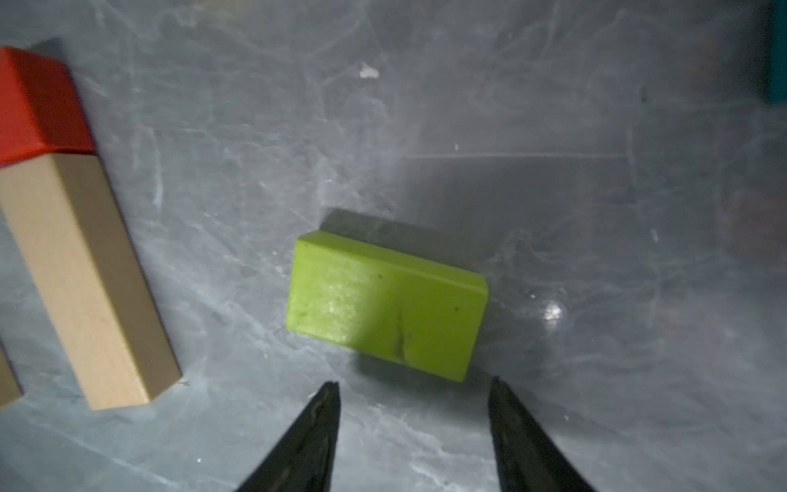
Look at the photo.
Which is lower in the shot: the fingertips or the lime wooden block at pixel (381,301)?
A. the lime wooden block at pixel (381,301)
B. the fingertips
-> B. the fingertips
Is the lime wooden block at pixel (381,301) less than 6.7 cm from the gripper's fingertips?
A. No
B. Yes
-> B. Yes
